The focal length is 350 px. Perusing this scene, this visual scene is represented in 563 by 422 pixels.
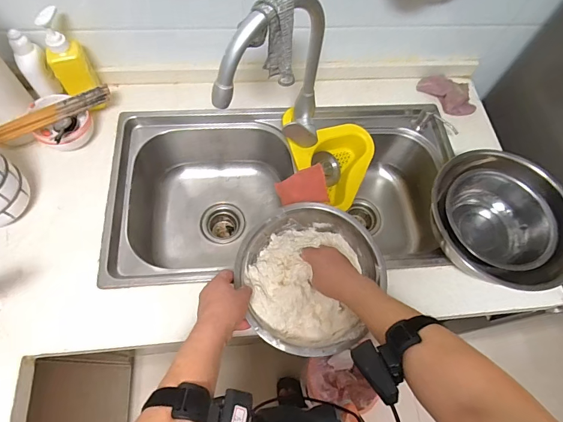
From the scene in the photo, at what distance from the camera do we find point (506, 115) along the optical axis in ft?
3.589

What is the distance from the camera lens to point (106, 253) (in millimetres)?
660

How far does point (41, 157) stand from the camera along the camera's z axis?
0.730 m

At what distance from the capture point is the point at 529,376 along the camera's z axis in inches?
70.13

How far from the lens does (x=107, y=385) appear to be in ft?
3.751

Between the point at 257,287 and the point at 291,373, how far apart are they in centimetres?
79.7

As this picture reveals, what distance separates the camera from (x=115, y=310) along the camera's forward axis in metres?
0.621

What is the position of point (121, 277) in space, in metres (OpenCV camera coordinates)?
(-0.295, 0.122, 0.647)

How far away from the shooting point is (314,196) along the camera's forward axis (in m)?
0.764

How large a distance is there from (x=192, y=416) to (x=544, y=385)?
2.044 meters

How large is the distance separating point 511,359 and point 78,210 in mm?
2077

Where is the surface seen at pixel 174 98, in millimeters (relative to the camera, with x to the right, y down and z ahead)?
(-252, -264, 825)

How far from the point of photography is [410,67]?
2.899 ft

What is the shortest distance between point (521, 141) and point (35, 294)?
4.235 ft

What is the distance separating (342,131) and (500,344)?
1.638 metres

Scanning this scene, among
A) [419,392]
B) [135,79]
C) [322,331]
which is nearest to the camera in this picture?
[419,392]

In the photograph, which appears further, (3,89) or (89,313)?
(3,89)

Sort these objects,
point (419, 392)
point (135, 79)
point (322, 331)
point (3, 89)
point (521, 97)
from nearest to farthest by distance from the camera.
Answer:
point (419, 392) → point (322, 331) → point (3, 89) → point (135, 79) → point (521, 97)

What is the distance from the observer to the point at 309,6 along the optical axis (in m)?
0.536

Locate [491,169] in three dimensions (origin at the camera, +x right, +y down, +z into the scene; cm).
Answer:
(40.5, -7.9, 69.2)

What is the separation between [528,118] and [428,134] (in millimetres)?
405

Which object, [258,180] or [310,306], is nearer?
[310,306]

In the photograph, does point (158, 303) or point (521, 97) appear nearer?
point (158, 303)
